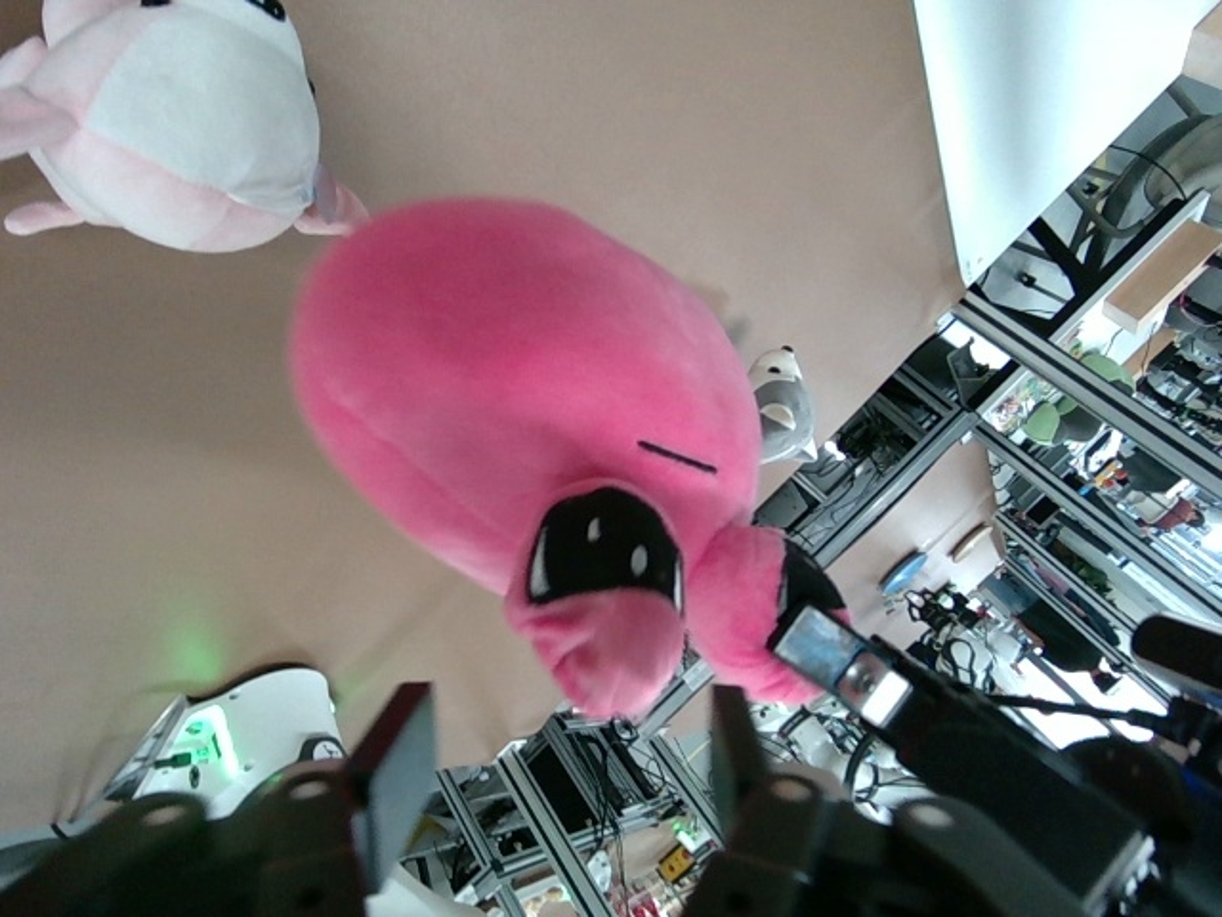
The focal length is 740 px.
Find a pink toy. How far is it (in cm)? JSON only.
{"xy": [516, 383], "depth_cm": 30.1}
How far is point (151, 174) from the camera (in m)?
0.28
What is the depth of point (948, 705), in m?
0.35
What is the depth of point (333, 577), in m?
0.77
